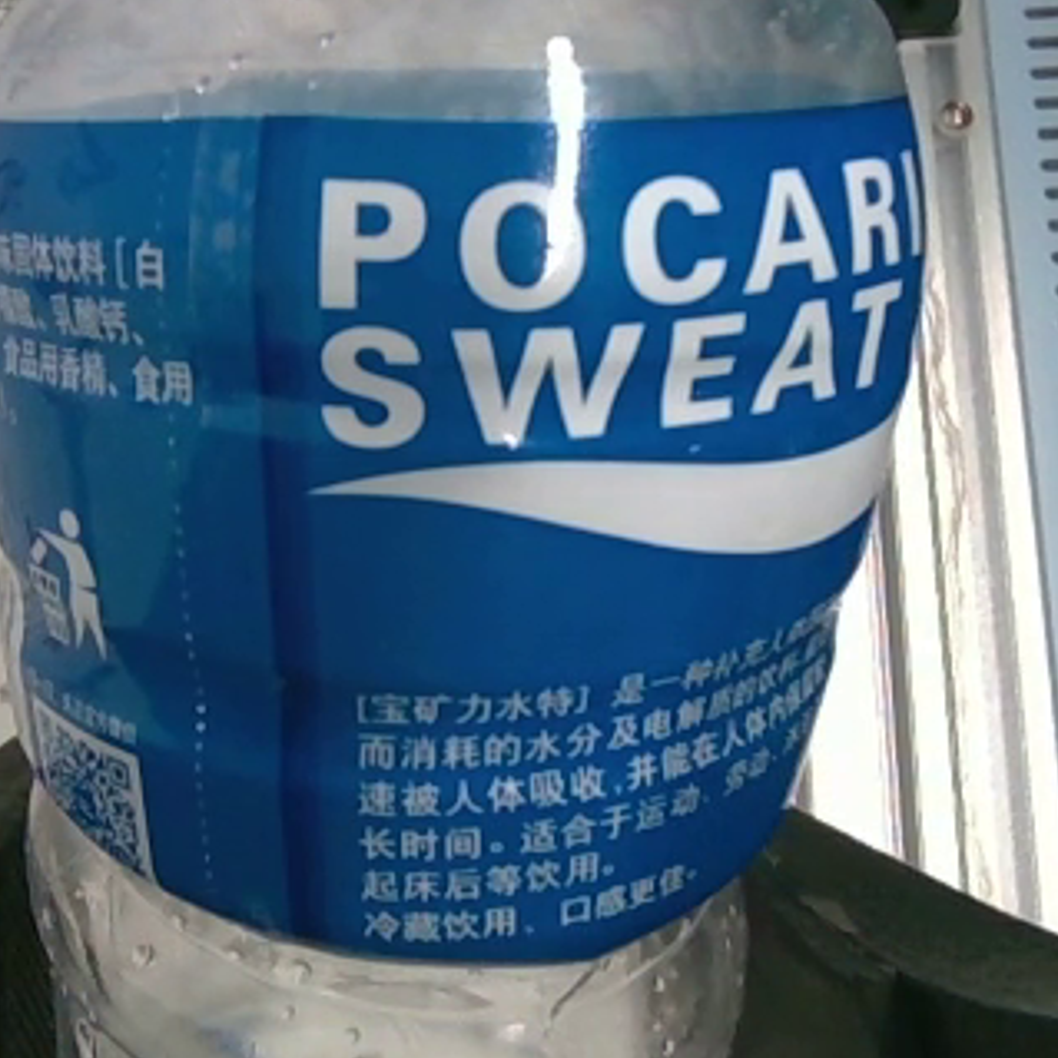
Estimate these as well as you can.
1. Quick check: is the blue Pocari Sweat label less than 30 mm wide? (yes/no)
no
2. Tell me if the bottle is up or down from the blue Pocari Sweat label in this photo.
up
